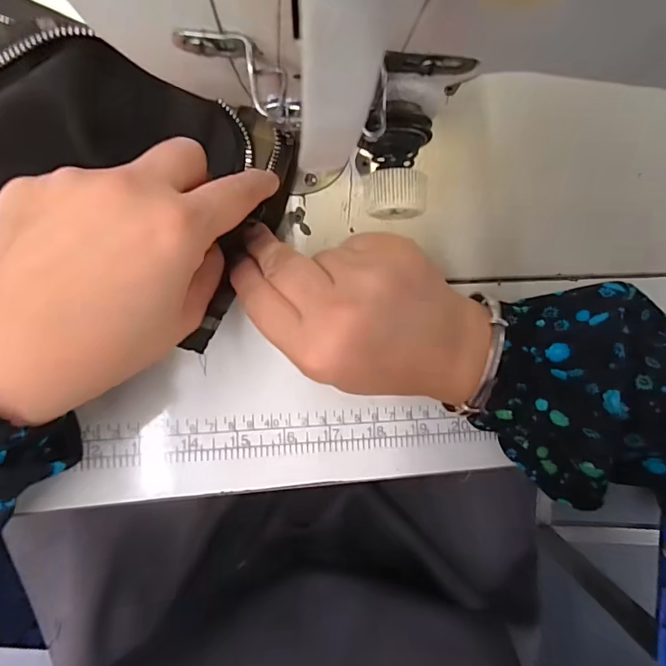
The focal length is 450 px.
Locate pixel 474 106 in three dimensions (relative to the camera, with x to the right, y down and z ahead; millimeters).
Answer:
(87, -140, 258)

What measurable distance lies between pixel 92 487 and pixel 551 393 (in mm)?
241

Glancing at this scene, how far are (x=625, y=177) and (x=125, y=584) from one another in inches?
19.40

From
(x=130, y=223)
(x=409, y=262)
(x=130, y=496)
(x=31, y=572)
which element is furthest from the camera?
(x=31, y=572)

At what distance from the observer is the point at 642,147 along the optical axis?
0.259 meters

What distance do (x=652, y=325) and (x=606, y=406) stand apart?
9.5 cm

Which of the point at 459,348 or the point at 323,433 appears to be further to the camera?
the point at 323,433

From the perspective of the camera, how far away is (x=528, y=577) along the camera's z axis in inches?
17.91

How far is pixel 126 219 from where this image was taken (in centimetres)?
17.2

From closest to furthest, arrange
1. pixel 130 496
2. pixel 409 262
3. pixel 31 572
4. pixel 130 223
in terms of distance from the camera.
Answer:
pixel 130 223
pixel 409 262
pixel 130 496
pixel 31 572

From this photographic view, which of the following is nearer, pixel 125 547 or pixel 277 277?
pixel 277 277

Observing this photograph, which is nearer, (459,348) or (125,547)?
(459,348)

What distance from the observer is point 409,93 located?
0.402 feet

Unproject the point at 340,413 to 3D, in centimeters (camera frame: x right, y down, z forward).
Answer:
(0.5, 4.5, 26.5)

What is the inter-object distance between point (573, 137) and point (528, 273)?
0.093 metres

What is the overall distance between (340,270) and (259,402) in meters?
0.101

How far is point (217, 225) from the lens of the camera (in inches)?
7.65

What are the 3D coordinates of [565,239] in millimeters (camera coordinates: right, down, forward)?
(155, -63, 282)

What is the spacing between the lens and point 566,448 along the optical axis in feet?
0.707

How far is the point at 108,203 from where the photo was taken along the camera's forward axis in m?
0.172

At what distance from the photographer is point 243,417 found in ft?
0.858

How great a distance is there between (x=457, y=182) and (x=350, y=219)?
72 mm

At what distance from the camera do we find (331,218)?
259 millimetres
